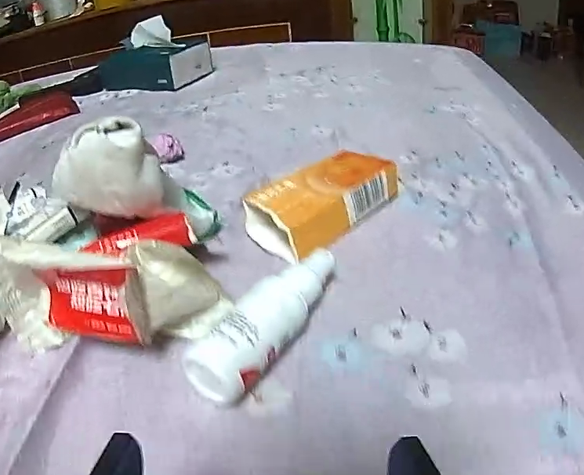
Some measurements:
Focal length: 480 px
1. Give me the depth of the surface at (133,357). Answer in centimetres. Answer in JSON.
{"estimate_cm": 22.5}
2. Give me the depth of the surface at (399,270). Answer in centimetres. Answer in JSON.
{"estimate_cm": 26.6}
3. Give me the depth of the surface at (284,394). Answer in centimetres. Answer in JSON.
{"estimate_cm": 20.1}
